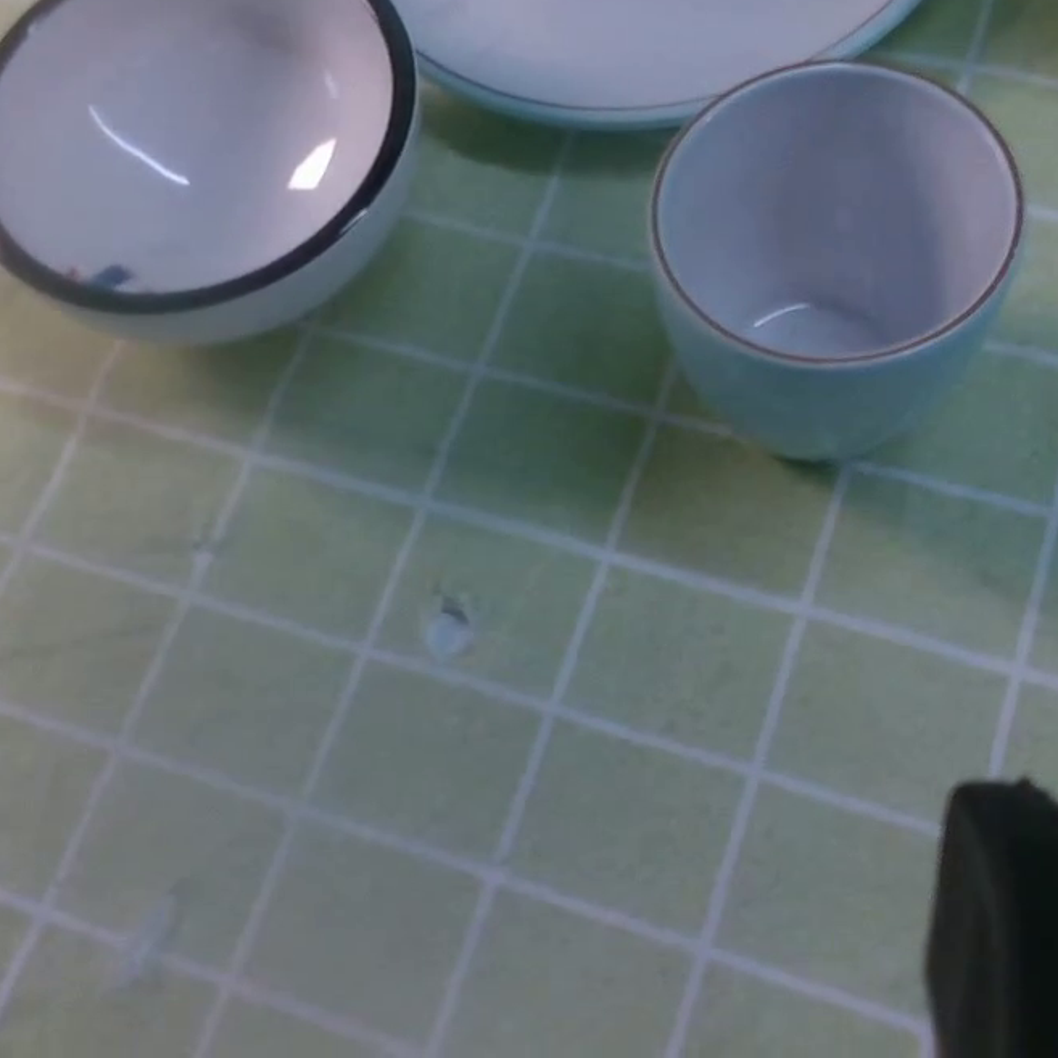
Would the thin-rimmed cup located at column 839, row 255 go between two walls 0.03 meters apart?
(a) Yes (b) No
b
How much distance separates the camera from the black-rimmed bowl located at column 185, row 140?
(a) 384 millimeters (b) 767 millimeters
a
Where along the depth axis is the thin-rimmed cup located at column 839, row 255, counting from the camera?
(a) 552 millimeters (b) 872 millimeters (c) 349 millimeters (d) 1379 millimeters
c
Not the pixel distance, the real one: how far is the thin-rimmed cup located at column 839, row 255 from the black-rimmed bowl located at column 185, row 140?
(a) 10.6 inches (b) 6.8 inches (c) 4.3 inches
b
